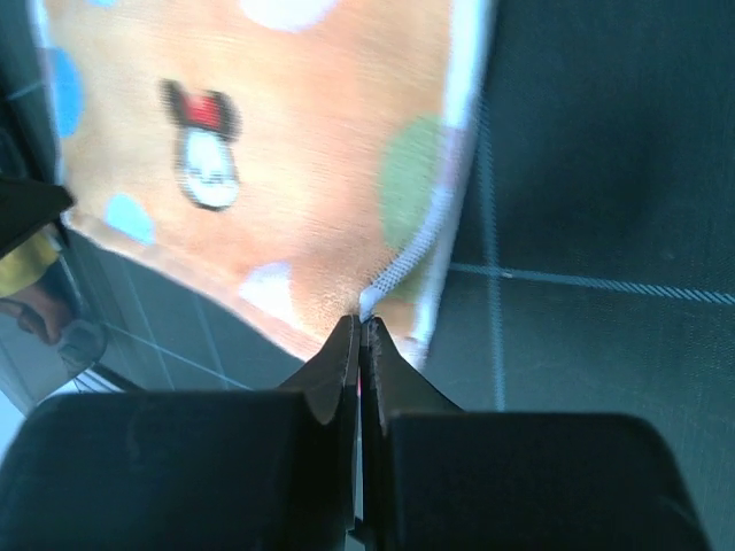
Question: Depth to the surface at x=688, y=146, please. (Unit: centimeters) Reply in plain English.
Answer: The distance between the lens and the surface at x=688, y=146 is 10.4 cm.

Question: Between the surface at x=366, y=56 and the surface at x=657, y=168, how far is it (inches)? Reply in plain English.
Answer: The surface at x=366, y=56 lies at a distance from the surface at x=657, y=168 of about 3.6 in.

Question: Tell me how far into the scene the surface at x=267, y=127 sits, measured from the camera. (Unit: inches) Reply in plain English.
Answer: Looking through the camera, the surface at x=267, y=127 is about 7.2 in away.

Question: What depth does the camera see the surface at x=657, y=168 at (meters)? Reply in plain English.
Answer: The surface at x=657, y=168 lies at roughly 0.109 m from the camera.

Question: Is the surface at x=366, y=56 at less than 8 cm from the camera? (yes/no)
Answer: No

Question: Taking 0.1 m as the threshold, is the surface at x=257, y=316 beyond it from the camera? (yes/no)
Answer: Yes

